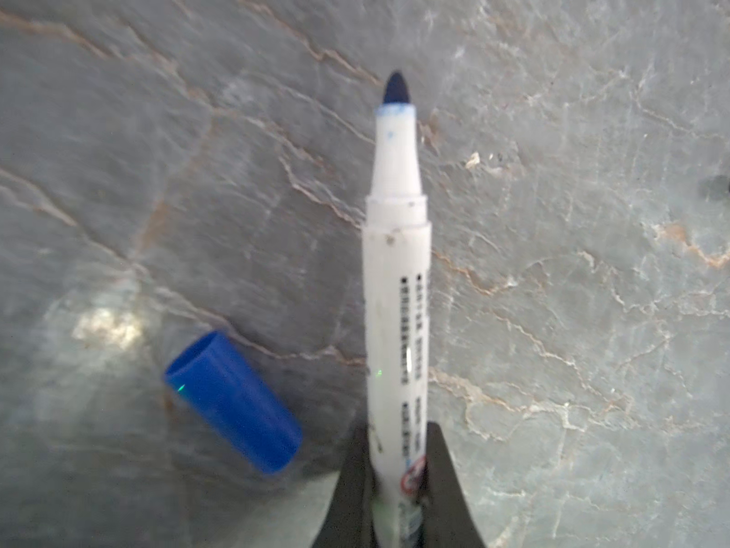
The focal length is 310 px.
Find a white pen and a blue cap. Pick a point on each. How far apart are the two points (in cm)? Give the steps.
White pen: pixel (397, 510), depth ~ 6.7 cm
Blue cap: pixel (211, 375), depth ~ 7.2 cm
Difference in the image plane ~ 5.0 cm
Depth difference = 7.2 - 6.7 = 0.5 cm
Straight-line distance = sqrt(difference in the image plane**2 + depth difference**2) = sqrt(5.0**2 + 0.5**2) = 5.0 cm
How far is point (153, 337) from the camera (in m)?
0.071
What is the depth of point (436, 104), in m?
0.091
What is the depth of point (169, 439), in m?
0.076
